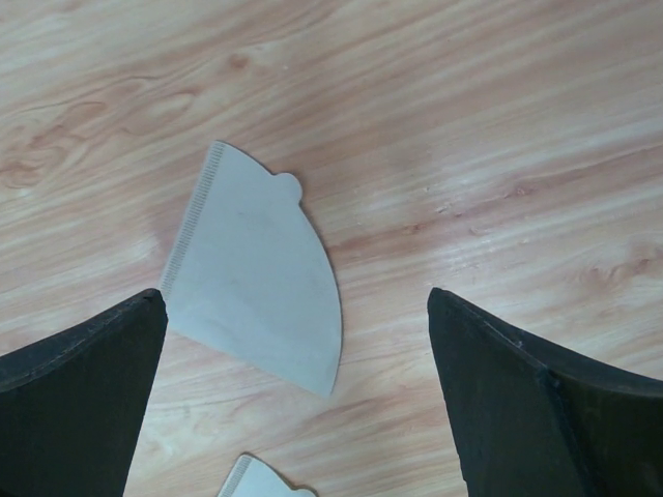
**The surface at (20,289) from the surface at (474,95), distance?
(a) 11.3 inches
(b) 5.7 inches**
a

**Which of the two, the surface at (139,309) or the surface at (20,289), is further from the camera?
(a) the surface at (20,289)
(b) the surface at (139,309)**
a

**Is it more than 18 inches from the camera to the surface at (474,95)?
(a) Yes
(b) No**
b

